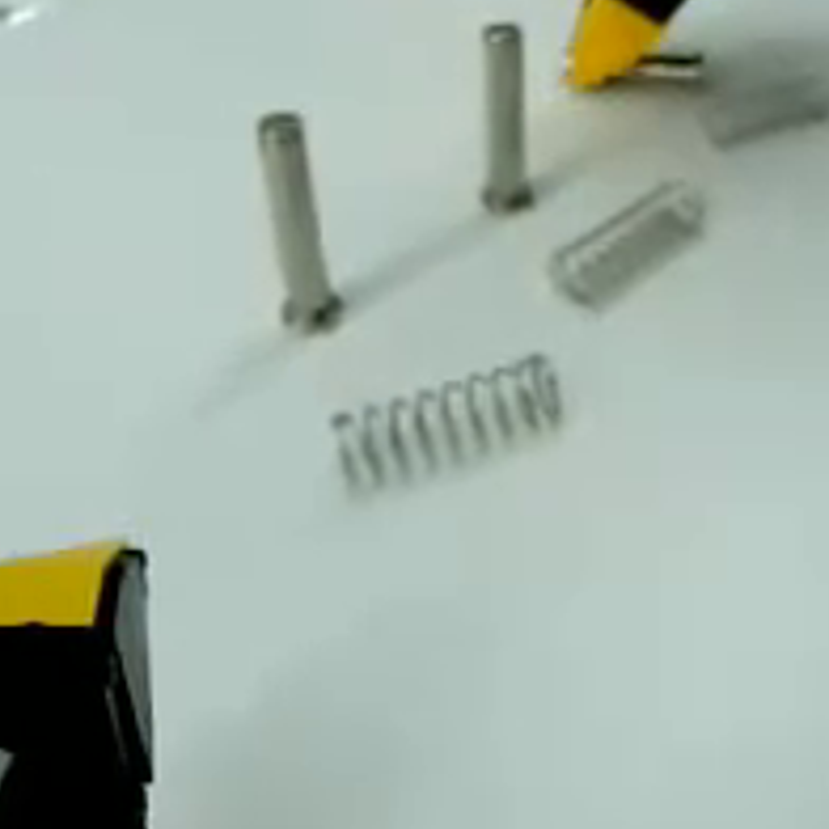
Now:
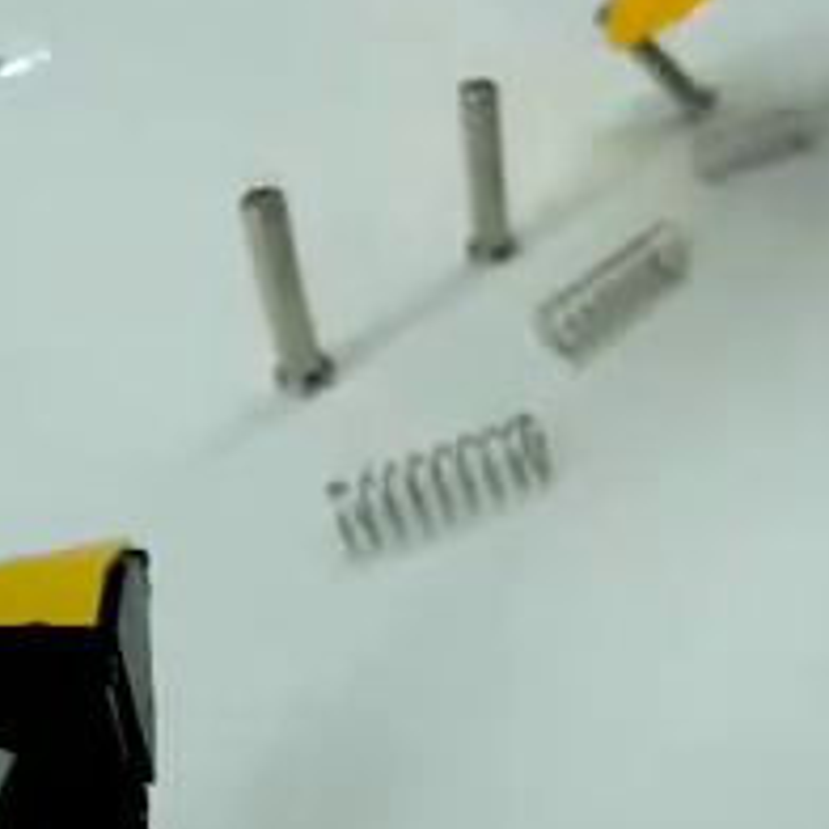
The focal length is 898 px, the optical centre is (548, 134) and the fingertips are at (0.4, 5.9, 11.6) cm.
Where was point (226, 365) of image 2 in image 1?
[231, 304]
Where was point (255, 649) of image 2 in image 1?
[254, 589]
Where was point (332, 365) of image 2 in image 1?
[340, 304]
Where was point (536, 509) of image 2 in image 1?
[545, 455]
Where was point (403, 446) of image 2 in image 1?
[412, 383]
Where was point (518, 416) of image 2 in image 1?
[530, 357]
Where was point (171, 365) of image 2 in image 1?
[173, 308]
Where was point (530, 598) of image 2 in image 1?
[533, 554]
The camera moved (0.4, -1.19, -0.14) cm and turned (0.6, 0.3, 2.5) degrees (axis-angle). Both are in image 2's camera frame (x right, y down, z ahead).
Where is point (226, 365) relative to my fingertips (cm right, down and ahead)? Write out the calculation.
Same point in image 1: (231, 304)
Lens distortion: too large to triangulate
Depth ≈ 23.9 cm
Right of the camera ≈ -9.2 cm
Down from the camera ≈ 6.6 cm
Offset = (right, down, depth) − fingertips = (-9.2, 6.6, 23.9) − (0.4, 5.9, 11.6) = (-9.6, 0.7, 12.3) cm
If I closed now, would that point be between the fingertips? no
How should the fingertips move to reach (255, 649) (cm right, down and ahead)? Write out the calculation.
Same point in image 1: (254, 589)
Lens distortion: too large to triangulate
Depth ≈ 15.7 cm
Right of the camera ≈ -6.1 cm
Down from the camera ≈ 10.7 cm
Offset = (right, down, depth) − fingertips = (-6.1, 10.7, 15.7) − (0.4, 5.9, 11.6) = (-6.5, 4.8, 4.1) cm
If I closed now, would that point be between the fingertips? no
